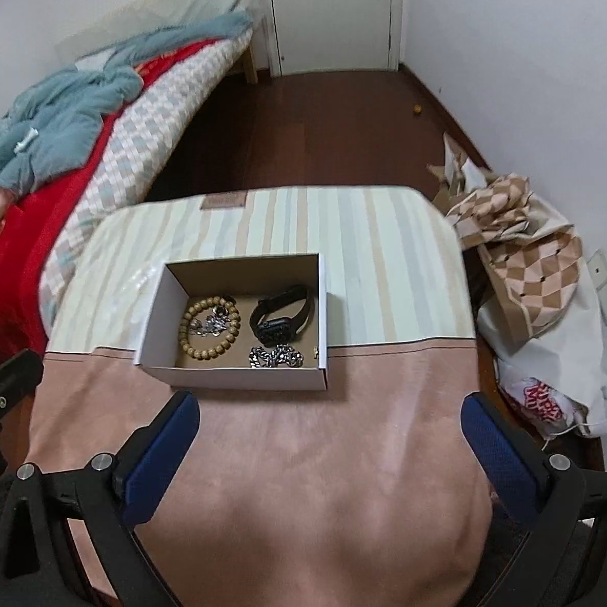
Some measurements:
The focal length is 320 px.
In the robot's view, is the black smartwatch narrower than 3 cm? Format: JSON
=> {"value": false}
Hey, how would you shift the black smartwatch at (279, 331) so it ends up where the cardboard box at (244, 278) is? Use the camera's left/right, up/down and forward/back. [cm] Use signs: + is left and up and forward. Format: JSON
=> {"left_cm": 4.2, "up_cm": 5.7, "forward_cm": 2.0}
